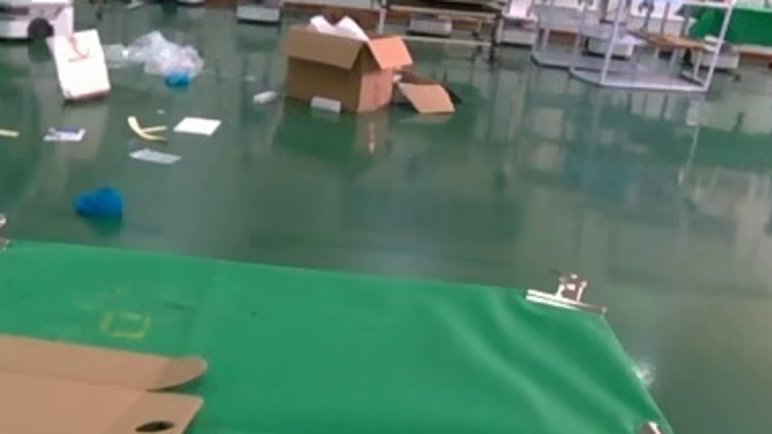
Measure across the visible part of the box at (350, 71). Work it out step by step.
Physical size ≈ 59.9 cm
Endpoints: (286, 65), (393, 76)
Size in the image = √((393 - 286)² + (76 - 65)²) = 108 px
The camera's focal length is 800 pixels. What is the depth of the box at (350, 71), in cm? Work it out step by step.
Depth = focal length × physical size / size in the image = 800 × 59.9 / 108 = 443.7 cm
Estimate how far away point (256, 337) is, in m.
0.673
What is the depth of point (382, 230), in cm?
295.7
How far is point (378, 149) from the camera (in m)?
3.862
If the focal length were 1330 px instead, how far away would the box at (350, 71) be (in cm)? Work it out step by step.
Depth = focal length × physical size / size in the image = 1330 × 59.9 / 108 = 737.7 cm
